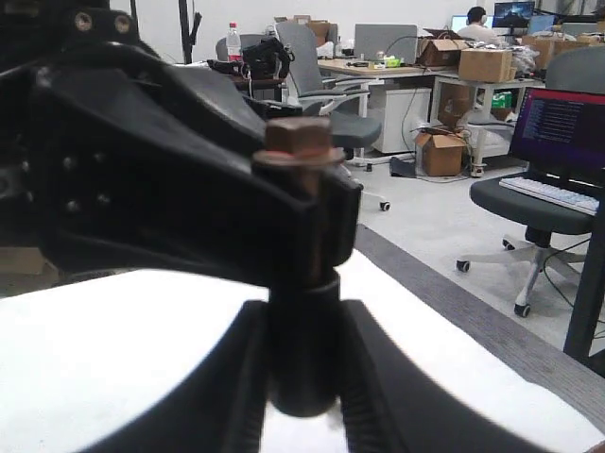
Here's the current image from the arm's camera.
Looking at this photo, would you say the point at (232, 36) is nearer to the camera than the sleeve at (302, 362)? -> Nope
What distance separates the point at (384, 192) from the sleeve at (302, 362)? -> Around 300.9 centimeters.
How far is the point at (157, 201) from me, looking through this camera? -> That's 11.5 centimeters.
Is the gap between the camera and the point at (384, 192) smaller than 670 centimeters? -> Yep
